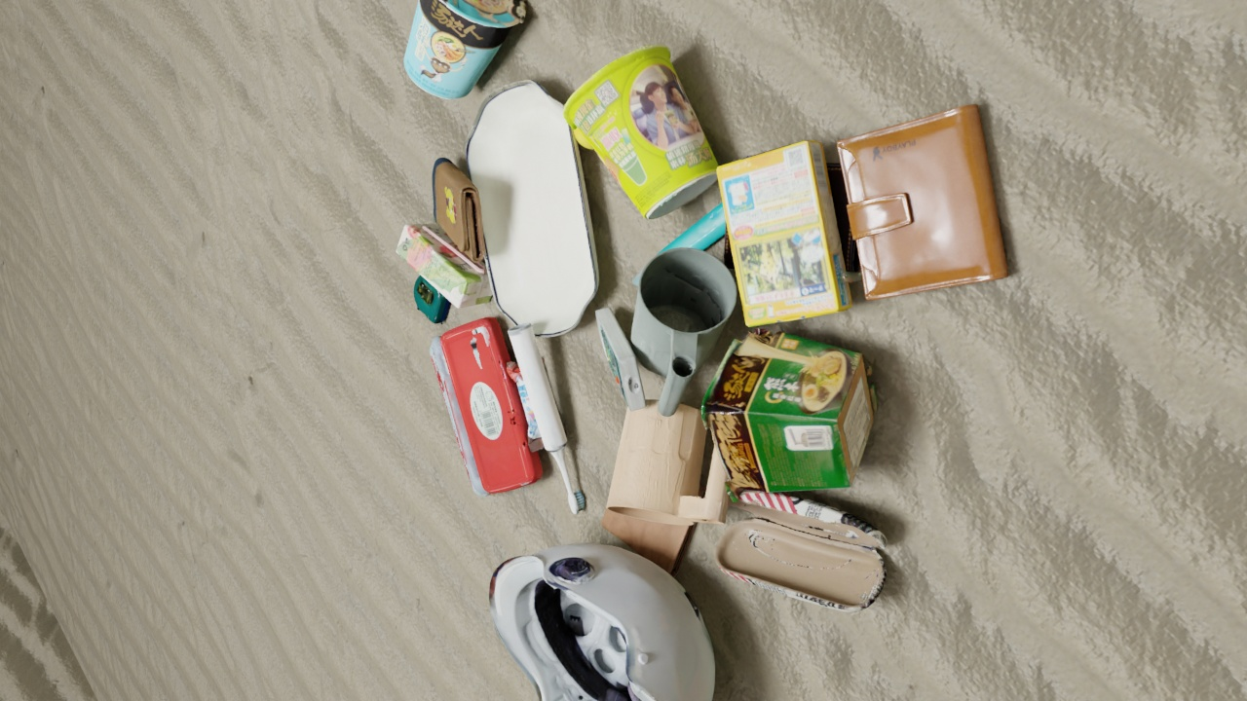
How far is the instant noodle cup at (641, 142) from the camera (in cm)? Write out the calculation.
Edges: (607, 64), (675, 210)
Real size ≈ 14.4 cm
Size in pixels = √((675 - 607)² + (210 - 64)²) = 161 px
Focal length ≈ 890 px
Depth = focal length · real size / size in pixels = 890 · 14.4 / 161 = 79.6 cm
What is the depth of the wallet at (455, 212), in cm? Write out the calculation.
Edges: (441, 157), (479, 266)
Real size ≈ 12.8 cm
Size in pixels = √((479 - 441)² + (266 - 157)²) = 115 px
Depth = focal length · real size / size in pixels = 890 · 12.8 / 115 = 99.1 cm
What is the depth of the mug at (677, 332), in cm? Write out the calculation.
Edges: (731, 274), (657, 411)
Real size ≈ 13.7 cm
Size in pixels = √((731 - 657)² + (411 - 274)²) = 156 px
Depth = focal length · real size / size in pixels = 890 · 13.7 / 156 = 78.2 cm
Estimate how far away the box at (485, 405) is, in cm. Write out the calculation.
Edges: (460, 325), (511, 490)
Real size ≈ 20.5 cm
Size in pixels = √((511 - 460)² + (490 - 325)²) = 173 px
Depth = focal length · real size / size in pixels = 890 · 20.5 / 173 = 105.5 cm
